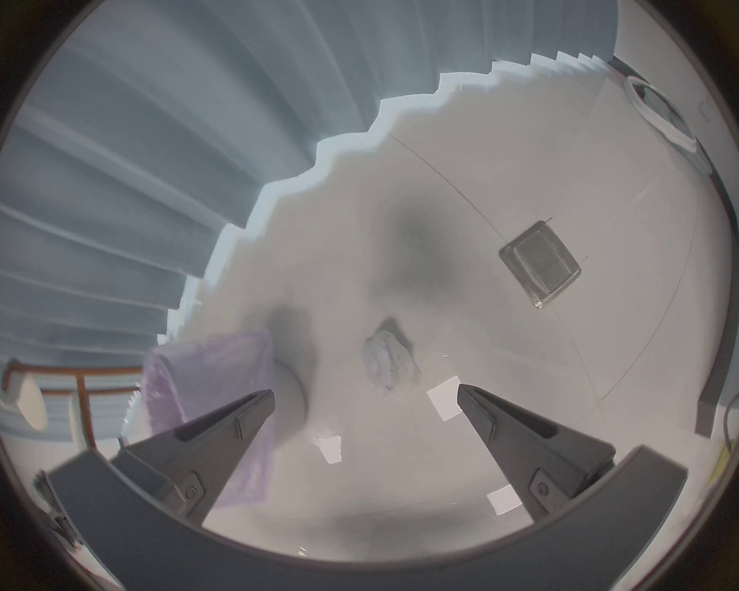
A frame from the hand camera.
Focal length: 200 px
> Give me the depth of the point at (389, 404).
31 cm.
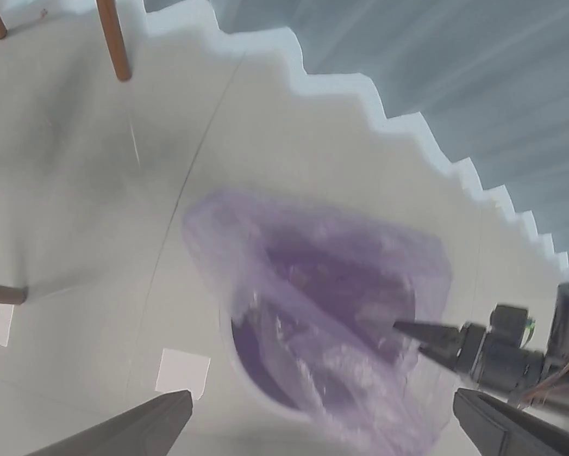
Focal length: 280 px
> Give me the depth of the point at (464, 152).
65 cm.
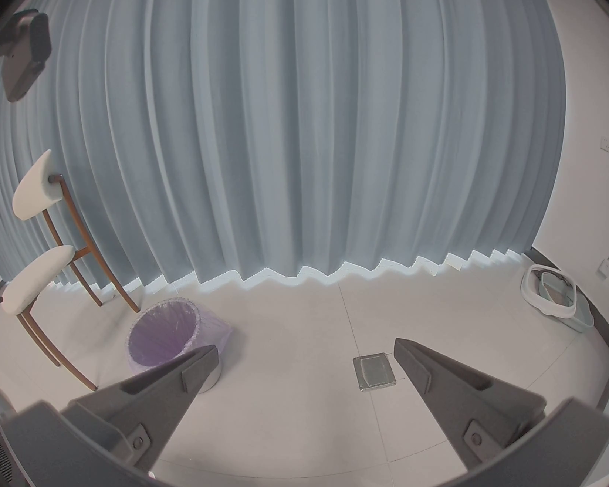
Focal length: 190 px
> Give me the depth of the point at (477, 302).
67 cm.
